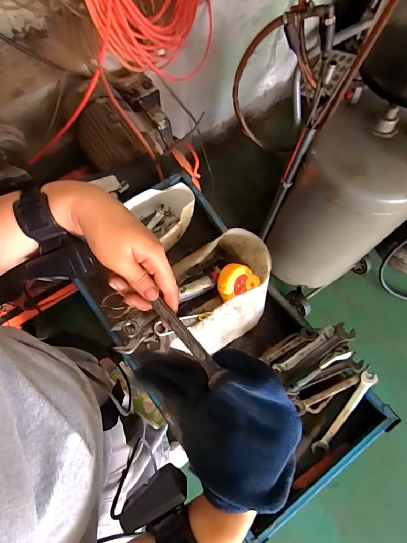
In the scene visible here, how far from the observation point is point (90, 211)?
285 mm

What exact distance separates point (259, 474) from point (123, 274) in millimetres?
218

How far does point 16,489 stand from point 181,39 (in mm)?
1149

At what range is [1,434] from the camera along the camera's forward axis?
191mm

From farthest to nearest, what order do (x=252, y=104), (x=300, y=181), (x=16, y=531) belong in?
(x=252, y=104)
(x=300, y=181)
(x=16, y=531)

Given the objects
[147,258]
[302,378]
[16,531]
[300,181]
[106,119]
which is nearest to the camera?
[16,531]

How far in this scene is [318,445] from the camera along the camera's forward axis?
0.60 meters

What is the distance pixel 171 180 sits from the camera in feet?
2.46

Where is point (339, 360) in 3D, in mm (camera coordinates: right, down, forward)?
(258, 175, 612)

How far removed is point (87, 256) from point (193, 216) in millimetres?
455

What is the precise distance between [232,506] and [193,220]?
23.29 inches

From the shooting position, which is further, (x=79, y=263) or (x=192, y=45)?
(x=192, y=45)

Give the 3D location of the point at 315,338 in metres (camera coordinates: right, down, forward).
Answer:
(0.217, 0.137, 0.629)

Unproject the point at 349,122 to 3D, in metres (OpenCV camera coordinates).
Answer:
(0.370, -0.375, 0.903)

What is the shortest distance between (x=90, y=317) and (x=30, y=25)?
2.956 ft

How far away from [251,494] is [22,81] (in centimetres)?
117.5

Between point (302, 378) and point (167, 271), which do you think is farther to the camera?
point (302, 378)

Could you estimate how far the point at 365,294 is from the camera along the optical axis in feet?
4.67

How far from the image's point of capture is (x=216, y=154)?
1.73m

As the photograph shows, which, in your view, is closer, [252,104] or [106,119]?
[106,119]

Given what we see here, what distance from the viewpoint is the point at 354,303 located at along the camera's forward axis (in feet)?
4.61

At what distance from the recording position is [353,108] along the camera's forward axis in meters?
0.91

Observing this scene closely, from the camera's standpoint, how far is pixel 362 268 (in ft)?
4.66
